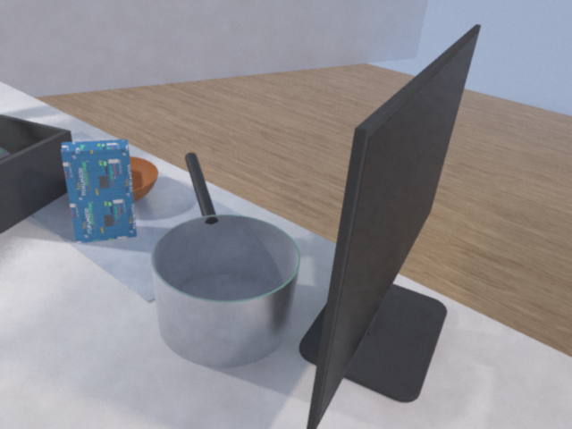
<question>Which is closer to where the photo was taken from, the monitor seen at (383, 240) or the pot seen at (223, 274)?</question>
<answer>The monitor.</answer>
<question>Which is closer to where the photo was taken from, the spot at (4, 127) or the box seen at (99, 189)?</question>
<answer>The box seen at (99, 189).</answer>
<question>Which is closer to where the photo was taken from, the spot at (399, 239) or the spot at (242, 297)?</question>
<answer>The spot at (399, 239).</answer>
